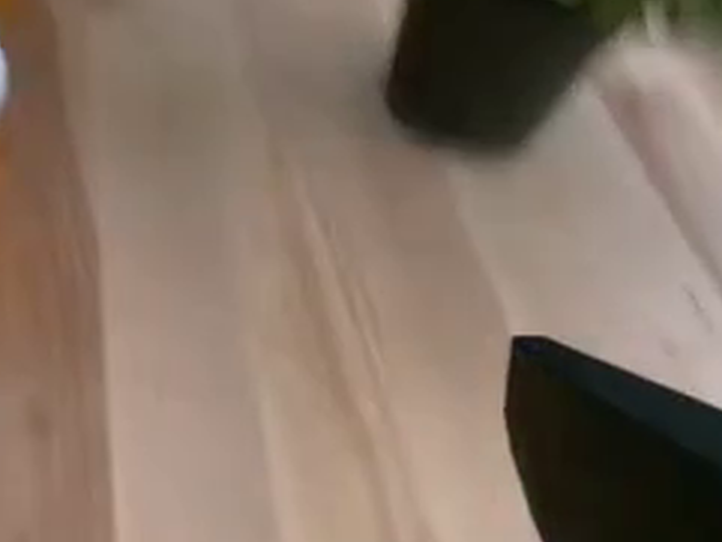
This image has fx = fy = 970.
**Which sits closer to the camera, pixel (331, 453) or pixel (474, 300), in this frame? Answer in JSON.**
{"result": "pixel (331, 453)"}

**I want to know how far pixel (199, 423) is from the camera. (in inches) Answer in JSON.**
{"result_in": 10.7}

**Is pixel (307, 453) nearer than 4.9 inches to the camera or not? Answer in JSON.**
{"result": false}

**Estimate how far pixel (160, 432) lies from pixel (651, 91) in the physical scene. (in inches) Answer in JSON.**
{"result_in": 11.6}

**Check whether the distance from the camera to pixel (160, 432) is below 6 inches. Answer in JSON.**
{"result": false}

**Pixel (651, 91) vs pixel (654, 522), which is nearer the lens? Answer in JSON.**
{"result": "pixel (654, 522)"}

